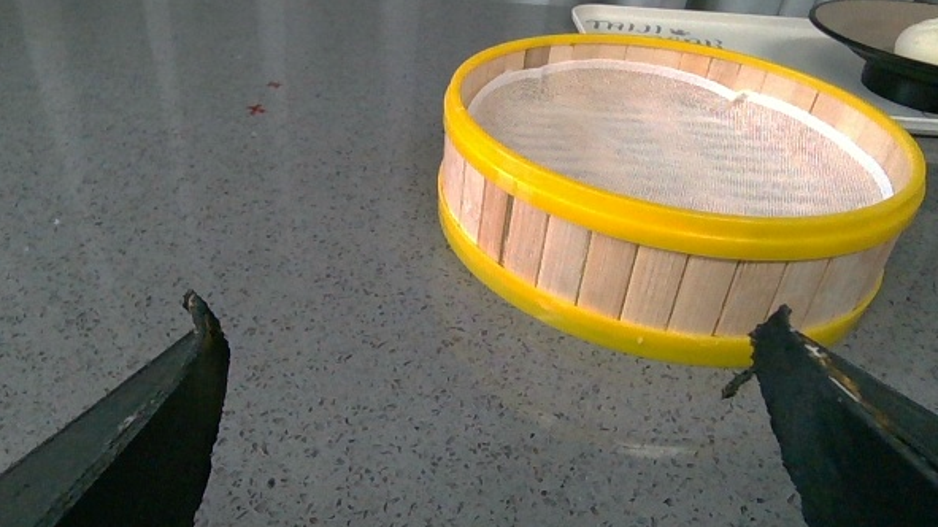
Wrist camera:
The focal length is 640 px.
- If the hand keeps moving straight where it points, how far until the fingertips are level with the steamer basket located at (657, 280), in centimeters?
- 11.4 cm more.
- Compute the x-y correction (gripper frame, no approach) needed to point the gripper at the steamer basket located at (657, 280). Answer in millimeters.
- You'd move 77 mm to the right and 72 mm down.
